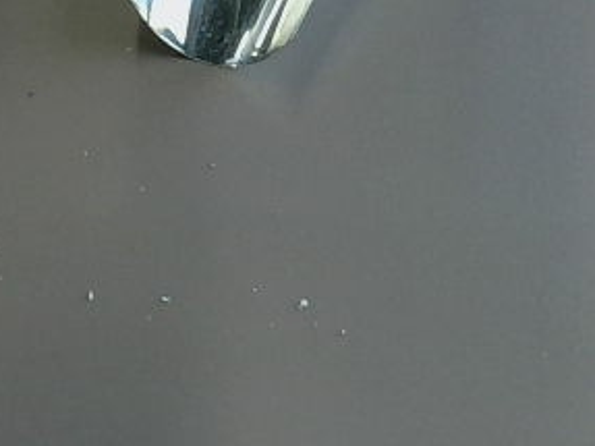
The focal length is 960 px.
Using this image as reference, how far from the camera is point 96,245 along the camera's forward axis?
0.363 meters

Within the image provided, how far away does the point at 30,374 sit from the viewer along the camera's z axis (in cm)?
35.9

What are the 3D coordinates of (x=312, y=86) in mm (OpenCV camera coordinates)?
(6, -53, 366)

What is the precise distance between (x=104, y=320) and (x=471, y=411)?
0.453 ft

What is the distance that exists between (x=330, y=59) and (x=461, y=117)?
54 millimetres

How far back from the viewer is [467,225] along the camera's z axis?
1.184 feet

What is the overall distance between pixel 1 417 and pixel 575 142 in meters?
0.237

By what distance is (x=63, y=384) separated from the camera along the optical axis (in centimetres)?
35.8

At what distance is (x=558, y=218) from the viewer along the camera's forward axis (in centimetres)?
36.0

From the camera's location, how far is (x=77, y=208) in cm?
36.4

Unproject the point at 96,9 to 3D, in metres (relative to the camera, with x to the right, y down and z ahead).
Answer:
(-0.080, -0.085, 0.371)

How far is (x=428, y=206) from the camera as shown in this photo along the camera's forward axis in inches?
14.24

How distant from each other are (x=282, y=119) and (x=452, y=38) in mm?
71

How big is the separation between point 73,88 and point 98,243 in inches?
2.45

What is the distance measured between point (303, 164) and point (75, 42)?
102 millimetres

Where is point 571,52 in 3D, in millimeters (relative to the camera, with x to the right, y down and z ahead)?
(102, -64, 366)

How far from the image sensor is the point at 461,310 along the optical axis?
0.358m

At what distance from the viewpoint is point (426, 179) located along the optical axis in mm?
363
